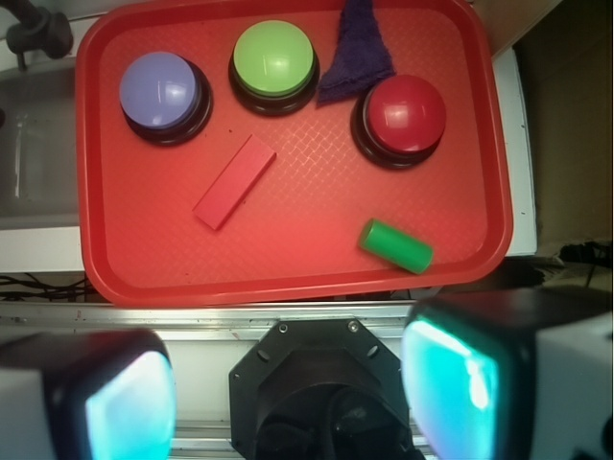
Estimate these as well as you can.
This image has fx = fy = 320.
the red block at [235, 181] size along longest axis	91 mm
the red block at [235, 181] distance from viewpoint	286 mm
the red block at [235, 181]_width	29 mm
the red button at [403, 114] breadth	71 mm
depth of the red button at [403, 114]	263 mm
